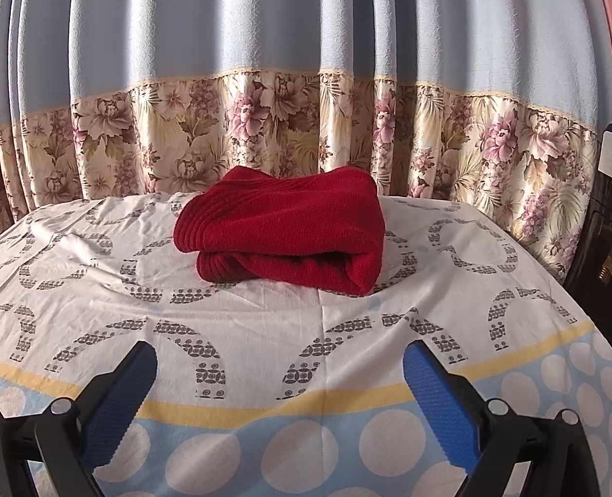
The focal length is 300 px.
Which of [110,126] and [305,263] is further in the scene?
[110,126]

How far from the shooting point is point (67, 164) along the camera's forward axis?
2.251 feet

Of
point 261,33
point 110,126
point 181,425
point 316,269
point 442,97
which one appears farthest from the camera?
point 110,126

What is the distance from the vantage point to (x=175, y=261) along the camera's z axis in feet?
1.106

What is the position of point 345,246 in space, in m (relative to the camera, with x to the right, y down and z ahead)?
(0.037, -0.002, 0.281)

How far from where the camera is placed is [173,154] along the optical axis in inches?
25.87

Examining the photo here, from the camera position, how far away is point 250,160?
0.641 meters

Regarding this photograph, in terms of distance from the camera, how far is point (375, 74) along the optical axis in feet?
1.893

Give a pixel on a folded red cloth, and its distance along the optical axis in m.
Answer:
(282,231), 0.287 m

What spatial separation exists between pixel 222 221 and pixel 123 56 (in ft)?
2.184

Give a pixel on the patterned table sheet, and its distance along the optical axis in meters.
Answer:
(277, 338), 0.242 meters

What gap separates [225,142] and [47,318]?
22.52 inches

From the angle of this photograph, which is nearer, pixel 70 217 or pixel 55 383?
pixel 55 383

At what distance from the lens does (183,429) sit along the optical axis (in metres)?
0.158

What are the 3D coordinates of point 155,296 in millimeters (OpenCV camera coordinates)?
(-154, 49, 278)

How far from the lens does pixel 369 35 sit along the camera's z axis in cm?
53.7

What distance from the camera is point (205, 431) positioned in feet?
0.525

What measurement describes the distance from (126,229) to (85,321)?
226mm

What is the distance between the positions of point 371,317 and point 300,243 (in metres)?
0.096
